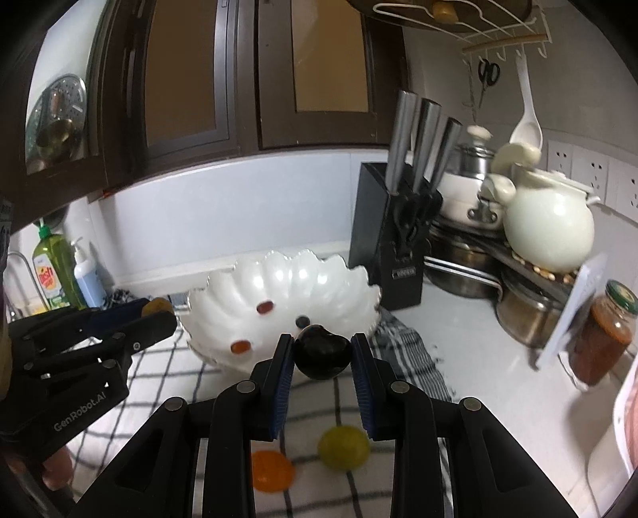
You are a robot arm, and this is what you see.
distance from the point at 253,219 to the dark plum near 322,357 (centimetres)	40.8
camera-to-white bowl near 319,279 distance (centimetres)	43.2
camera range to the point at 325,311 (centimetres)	38.9
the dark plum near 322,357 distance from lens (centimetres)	11.1
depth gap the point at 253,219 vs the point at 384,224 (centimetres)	14.3
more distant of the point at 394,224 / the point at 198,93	point at 198,93
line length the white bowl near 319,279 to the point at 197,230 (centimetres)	26.5
